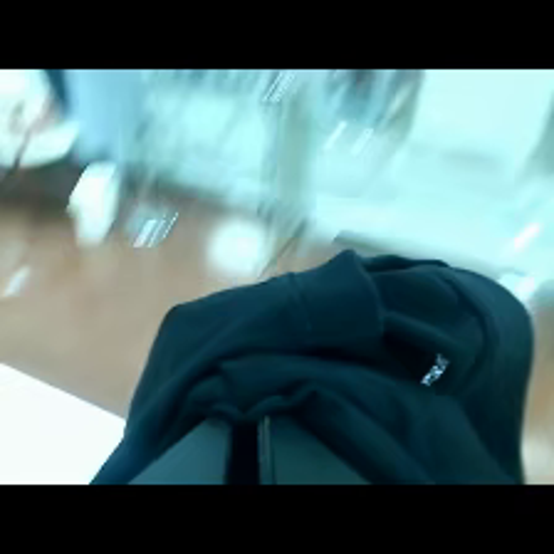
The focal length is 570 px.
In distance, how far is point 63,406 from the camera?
91.3 centimetres

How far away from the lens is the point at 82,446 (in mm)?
854

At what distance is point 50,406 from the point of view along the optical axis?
91.1 cm

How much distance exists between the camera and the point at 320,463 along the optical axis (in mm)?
141

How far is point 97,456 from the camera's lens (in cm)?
84.0

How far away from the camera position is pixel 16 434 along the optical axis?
86.3cm

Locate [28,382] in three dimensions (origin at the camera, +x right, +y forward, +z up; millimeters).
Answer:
(-356, 951, -125)

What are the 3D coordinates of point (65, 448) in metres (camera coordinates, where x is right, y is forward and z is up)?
(-0.261, 0.846, -0.211)

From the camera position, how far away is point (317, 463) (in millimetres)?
141

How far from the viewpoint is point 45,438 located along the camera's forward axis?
0.859m

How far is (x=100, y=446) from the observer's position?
856mm
